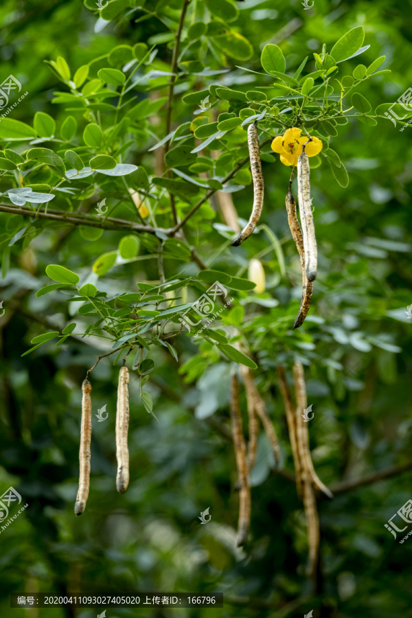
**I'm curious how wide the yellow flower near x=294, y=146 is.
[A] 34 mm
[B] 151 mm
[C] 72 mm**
[A]

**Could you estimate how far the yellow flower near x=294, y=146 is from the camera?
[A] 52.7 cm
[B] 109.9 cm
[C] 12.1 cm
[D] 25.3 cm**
[A]

